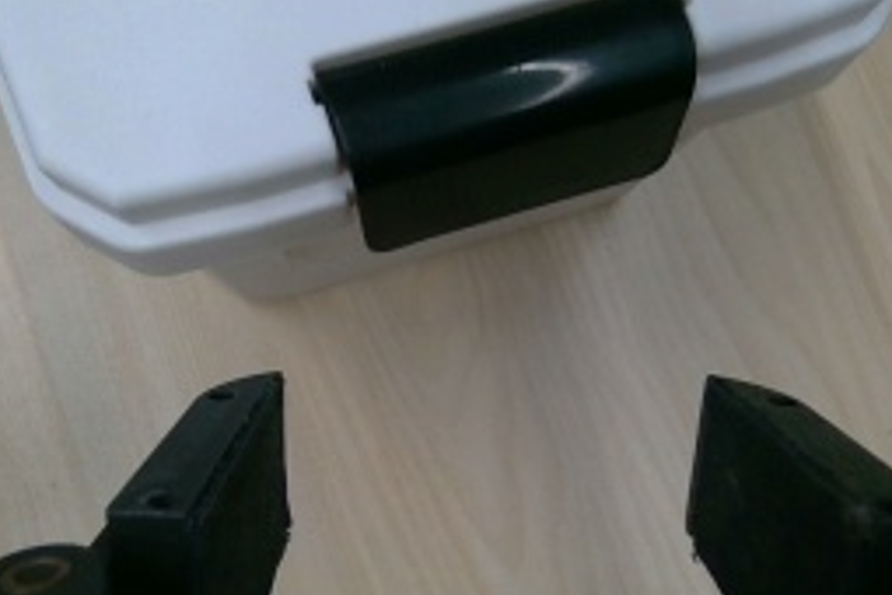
In image pixels, stepping by dx = x of the white lid minus x of the black latch moves you which way, right or left?
(A) right
(B) left
(B) left
If the image were flipped left-to-right, on which side of the white lid would the black latch be, left or right?
(A) left
(B) right
(A) left
